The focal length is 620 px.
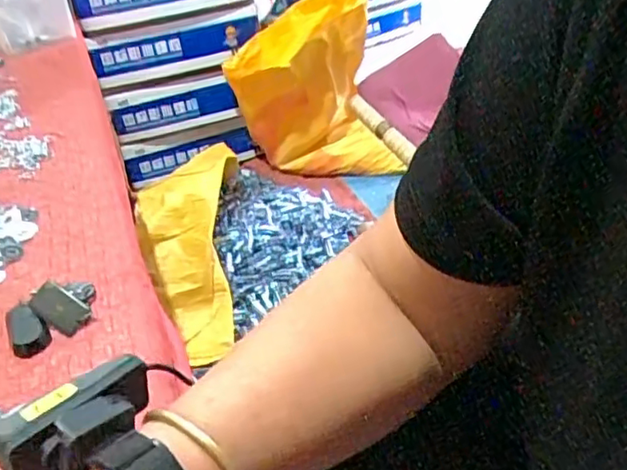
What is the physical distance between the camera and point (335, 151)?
1465 mm

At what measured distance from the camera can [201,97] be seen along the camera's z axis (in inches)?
58.71

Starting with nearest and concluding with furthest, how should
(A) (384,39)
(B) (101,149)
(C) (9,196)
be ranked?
1. (C) (9,196)
2. (B) (101,149)
3. (A) (384,39)

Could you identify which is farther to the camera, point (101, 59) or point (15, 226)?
point (101, 59)

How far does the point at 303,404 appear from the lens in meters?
0.288

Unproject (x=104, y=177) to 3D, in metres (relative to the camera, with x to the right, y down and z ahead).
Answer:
(-0.250, -0.068, 0.725)

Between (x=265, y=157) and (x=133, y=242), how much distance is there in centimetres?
93.6

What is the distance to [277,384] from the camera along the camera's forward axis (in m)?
0.288

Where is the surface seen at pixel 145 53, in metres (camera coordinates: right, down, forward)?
(-0.398, -0.430, 1.439)

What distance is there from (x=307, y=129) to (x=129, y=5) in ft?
1.585

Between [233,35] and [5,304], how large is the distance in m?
1.082

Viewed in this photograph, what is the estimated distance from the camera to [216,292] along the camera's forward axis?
1101 millimetres

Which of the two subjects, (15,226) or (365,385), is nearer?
(365,385)

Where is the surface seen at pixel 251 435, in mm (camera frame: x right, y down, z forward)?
(-28, 89, 273)

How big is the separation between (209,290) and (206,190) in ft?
0.653

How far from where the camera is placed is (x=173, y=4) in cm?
143.2

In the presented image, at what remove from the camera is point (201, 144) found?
154.3cm

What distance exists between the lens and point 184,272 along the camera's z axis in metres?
1.104

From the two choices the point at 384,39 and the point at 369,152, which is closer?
the point at 369,152

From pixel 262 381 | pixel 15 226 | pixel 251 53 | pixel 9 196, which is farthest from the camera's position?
pixel 251 53

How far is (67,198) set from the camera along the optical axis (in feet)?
2.186

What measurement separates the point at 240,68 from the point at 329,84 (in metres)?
0.223

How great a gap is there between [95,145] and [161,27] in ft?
2.522
